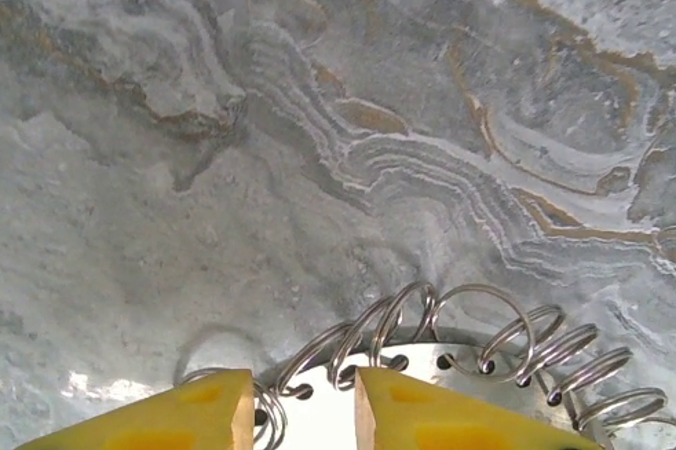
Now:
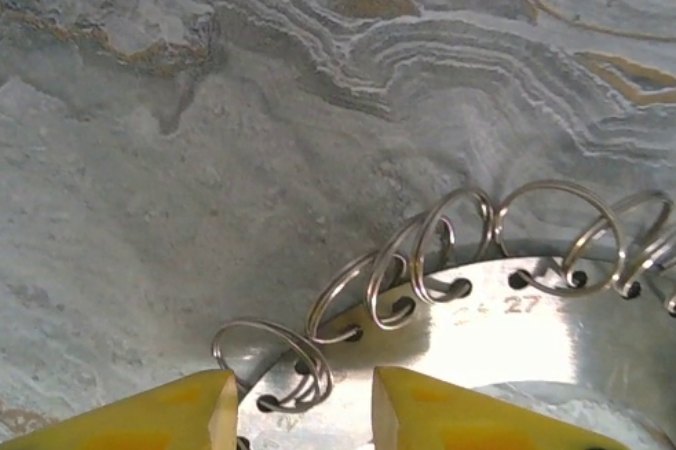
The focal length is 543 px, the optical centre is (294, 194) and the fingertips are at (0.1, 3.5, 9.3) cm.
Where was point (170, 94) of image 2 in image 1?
[190, 157]
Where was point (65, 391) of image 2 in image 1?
[13, 421]
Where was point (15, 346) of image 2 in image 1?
out of view
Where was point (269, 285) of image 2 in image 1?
[238, 340]
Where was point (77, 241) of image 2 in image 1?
[67, 275]
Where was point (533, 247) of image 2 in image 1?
[457, 335]
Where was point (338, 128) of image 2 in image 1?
[325, 213]
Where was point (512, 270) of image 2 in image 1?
[441, 353]
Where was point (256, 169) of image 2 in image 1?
[250, 236]
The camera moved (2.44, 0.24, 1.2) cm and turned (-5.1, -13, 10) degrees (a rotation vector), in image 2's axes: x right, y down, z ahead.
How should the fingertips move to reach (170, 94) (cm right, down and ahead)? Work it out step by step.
Same point in image 1: (190, 157)
Lens distortion: small
Corrected for the turn = (190, 157) rotated by (5.1, 13, -10) degrees = (305, 117)
Disparity in x = 305 - 170 = 135 px
Pixels from centre = 305 - 294 = 11 px
Depth = (focal length * move right - pixels from centre * move ahead) / disparity = (543 * 2.44 - 11 * 1.2) / 135 = (1324.92 - 13.2) / 135 = 1311.72 / 135 = 9.7 cm
Right of the camera = (x - centre x) * depth / focal length = (170 - 294) * 9.7 / 543 = -2.2 cm
Down from the camera = (y - centre y) * depth / focal length = (94 - 194) * 9.7 / 543 = -1.8 cm
From the fingertips = (right, down, depth) - fingertips = (-2.2, -1.8, 9.7) - (0.1, 3.5, 9.3) = (-2.3, -5.3, 0.4) cm
Would closing now pinch that exact spot? no
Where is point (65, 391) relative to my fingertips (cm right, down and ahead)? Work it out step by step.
Same point in image 1: (13, 421)
Lens distortion: small
Corrected for the turn = (13, 421) rotated by (5.1, 13, -10) degrees = (195, 382)
Disparity in x = 195 - 65 = 130 px
Pixels from centre = 195 - 294 = -99 px
Depth = (focal length * move right - pixels from centre * move ahead) / disparity = (543 * 2.44 - (-99) * 1.2) / 130 = (1324.92 - (-118.8)) / 130 = 1443.72 / 130 = 11.1 cm
Right of the camera = (x - centre x) * depth / focal length = (65 - 294) * 11.1 / 543 = -4.7 cm
Down from the camera = (y - centre y) * depth / focal length = (391 - 194) * 11.1 / 543 = 4.0 cm
From the fingertips = (right, down, depth) - fingertips = (-4.7, 4.0, 11.1) - (0.1, 3.5, 9.3) = (-4.8, 0.5, 1.8) cm
Would closing now pinch that exact spot? maybe
